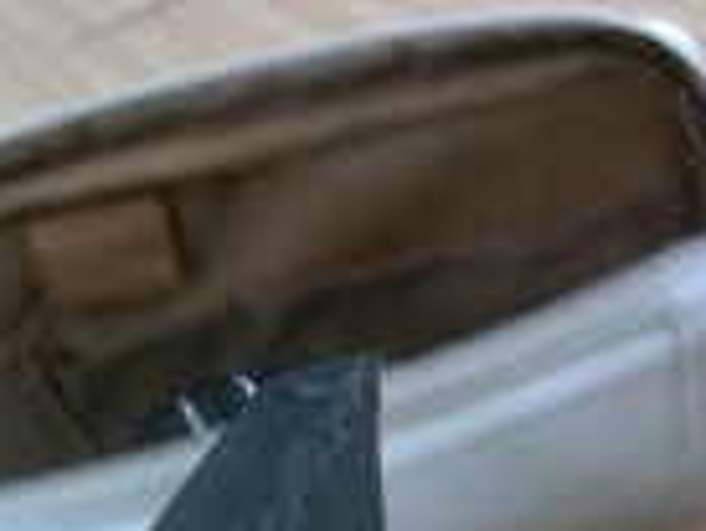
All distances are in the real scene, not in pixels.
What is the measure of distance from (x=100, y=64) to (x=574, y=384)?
32.6 centimetres

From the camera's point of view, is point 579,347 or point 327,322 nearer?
point 579,347

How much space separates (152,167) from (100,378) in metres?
0.048

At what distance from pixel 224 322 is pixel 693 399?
0.109 m

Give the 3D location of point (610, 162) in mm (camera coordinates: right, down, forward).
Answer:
(57, -23, 244)

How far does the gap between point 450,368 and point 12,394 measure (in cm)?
11.7

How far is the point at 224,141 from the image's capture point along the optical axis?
22.7 centimetres

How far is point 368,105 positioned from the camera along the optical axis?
0.751 feet

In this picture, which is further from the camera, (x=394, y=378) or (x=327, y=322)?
(x=327, y=322)

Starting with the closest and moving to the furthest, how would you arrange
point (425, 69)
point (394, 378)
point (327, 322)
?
point (394, 378) → point (425, 69) → point (327, 322)

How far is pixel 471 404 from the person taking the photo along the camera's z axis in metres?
0.158

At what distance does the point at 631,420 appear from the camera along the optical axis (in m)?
0.166

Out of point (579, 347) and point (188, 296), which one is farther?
point (188, 296)

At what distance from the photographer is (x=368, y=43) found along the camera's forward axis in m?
0.224

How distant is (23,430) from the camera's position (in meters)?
0.245

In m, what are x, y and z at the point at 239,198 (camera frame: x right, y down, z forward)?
(-0.021, -0.013, 0.232)

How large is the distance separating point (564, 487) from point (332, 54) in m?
0.100

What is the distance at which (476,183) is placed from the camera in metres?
0.240

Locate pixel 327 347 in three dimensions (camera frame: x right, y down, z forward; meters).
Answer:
(-0.005, 0.018, 0.251)

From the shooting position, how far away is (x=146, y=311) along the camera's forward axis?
0.238m

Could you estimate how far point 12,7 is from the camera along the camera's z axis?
19.25 inches

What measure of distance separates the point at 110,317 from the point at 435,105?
0.254 ft

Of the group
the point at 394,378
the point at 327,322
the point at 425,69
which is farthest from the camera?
the point at 327,322
